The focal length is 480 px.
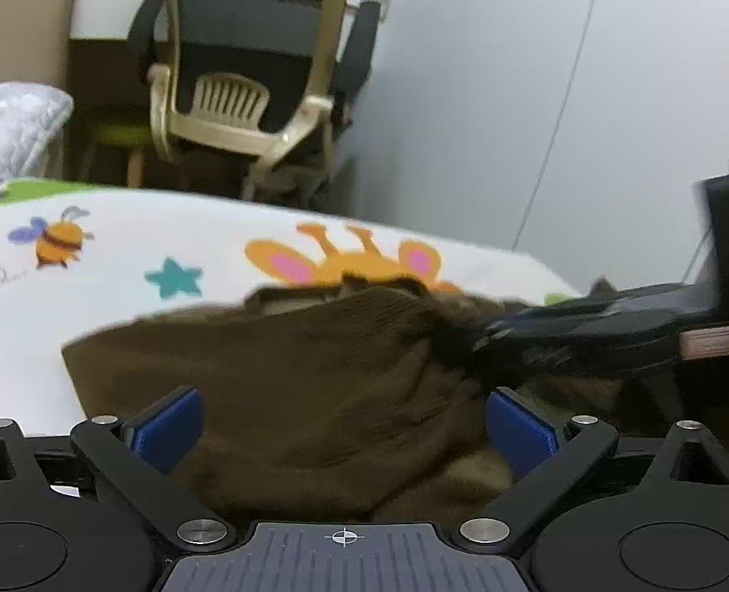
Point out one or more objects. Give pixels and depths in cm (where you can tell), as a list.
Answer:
- white wardrobe [565,46]: 78.7 cm
- brown ribbed dress [316,366]
- office chair [246,64]: 105.2 cm

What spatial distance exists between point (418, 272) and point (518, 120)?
679mm

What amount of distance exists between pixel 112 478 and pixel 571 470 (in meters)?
0.082

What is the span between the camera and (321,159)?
44.72 inches

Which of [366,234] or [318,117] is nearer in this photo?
[366,234]

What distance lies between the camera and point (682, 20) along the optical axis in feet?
1.840

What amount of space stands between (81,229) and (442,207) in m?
0.956

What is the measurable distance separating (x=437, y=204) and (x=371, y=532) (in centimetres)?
117.7

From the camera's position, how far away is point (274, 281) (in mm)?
360

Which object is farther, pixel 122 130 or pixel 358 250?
pixel 122 130

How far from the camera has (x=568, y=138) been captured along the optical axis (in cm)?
82.5

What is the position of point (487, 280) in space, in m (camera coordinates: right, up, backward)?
(0.117, 0.014, -0.445)

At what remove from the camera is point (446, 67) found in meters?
1.100

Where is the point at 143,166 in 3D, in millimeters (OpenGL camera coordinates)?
(-693, 405, -1351)

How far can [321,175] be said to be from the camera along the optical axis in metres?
1.183

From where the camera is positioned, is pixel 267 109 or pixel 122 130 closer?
pixel 267 109

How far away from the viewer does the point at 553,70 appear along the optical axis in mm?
827

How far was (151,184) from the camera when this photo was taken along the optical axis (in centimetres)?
139.8
